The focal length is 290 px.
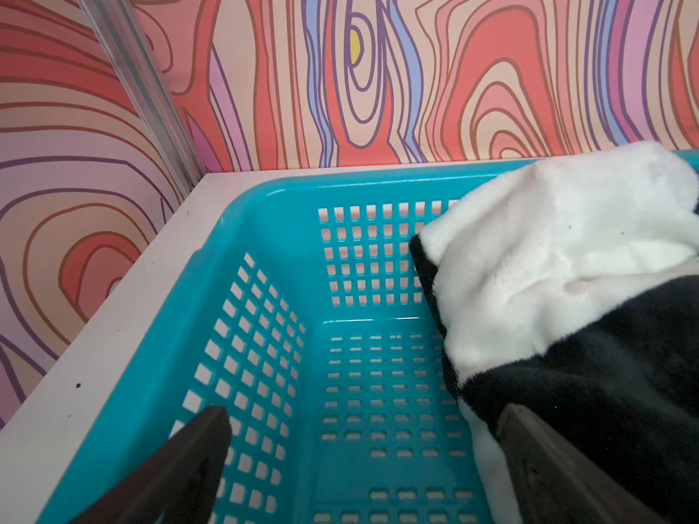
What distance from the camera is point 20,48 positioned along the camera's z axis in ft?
0.864

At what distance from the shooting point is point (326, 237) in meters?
0.206

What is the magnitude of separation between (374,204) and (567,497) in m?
0.157

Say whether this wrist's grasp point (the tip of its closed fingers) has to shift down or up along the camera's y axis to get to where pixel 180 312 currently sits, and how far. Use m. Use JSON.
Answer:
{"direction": "up", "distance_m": 0.028}

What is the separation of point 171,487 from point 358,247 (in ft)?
0.518

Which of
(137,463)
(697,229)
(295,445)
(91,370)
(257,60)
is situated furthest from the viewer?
(257,60)

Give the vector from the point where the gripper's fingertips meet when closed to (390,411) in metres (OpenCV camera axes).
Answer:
(0.023, 0.042, 0.095)

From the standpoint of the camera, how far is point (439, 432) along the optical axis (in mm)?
179

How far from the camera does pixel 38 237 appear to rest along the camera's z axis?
27.2 centimetres

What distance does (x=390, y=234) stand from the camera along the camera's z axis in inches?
8.05

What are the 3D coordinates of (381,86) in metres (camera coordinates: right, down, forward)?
(0.043, -0.216, 0.381)

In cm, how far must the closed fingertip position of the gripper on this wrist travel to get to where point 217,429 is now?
4.6

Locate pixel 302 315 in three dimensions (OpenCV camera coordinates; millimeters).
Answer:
(-36, 39, 229)

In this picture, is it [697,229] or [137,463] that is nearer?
[137,463]

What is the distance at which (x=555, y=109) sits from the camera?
15.07 inches

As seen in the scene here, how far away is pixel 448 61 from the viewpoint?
1.189ft

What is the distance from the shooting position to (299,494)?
0.547 feet

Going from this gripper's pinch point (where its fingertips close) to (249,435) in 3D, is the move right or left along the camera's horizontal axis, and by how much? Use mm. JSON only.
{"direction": "left", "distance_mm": 56}

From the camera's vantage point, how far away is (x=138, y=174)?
371mm

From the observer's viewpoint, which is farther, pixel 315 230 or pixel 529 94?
pixel 529 94

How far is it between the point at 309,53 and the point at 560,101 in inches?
13.14

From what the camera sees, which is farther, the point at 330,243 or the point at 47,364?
the point at 47,364

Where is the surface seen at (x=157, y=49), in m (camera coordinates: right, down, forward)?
(-0.240, -0.250, 0.373)

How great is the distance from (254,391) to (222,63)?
1.267 ft

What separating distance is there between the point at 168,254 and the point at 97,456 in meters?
0.270

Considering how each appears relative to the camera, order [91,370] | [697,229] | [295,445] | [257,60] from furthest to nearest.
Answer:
[257,60] > [91,370] > [295,445] > [697,229]

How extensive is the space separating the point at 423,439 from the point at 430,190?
145 mm
